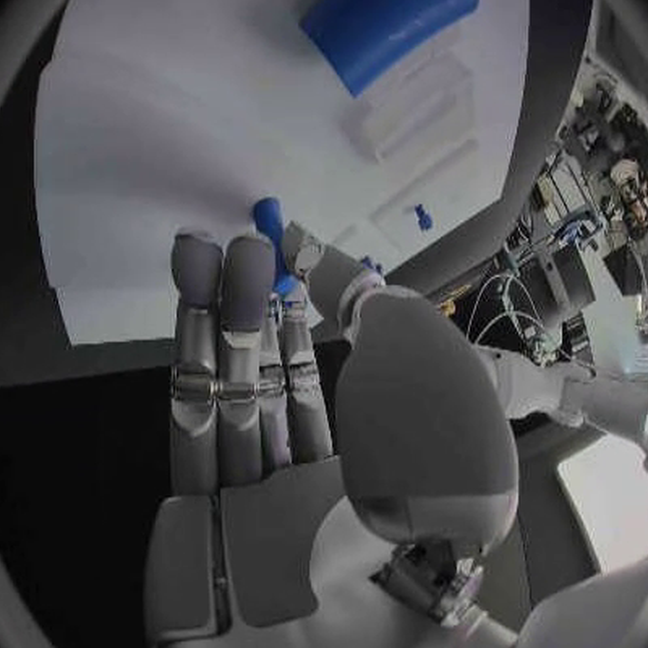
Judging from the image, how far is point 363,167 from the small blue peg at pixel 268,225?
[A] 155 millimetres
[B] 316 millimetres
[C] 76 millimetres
[C]
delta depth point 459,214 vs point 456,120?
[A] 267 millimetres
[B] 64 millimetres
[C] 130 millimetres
[C]
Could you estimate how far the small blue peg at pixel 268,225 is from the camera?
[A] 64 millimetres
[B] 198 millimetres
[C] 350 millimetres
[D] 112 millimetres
[D]
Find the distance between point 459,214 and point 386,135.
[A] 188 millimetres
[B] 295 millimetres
[A]
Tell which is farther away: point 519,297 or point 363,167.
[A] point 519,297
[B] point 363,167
[A]
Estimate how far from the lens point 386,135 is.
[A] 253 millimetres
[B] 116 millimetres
[B]
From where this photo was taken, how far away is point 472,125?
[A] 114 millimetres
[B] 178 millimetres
[A]
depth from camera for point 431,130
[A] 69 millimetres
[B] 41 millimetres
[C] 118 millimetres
[C]
